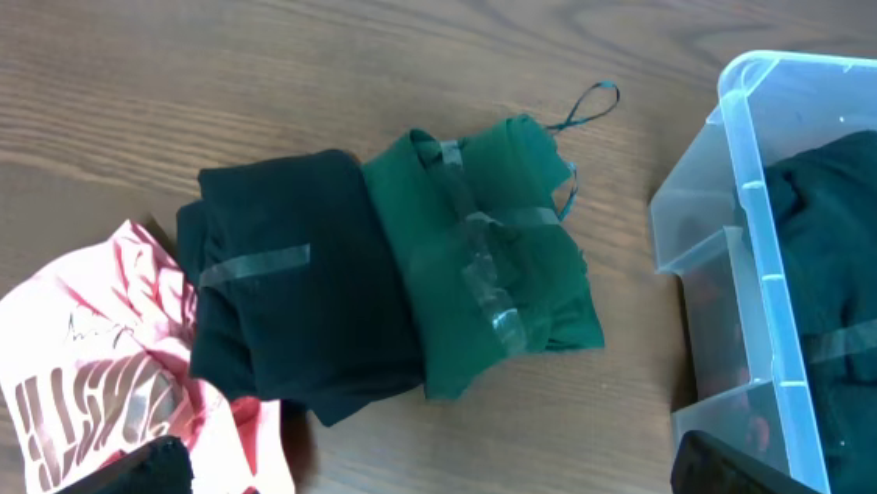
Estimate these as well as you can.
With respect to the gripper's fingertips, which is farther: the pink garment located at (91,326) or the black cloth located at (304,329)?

The pink garment

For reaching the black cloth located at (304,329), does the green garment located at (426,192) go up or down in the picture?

Down

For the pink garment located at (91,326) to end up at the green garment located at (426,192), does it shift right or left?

Right

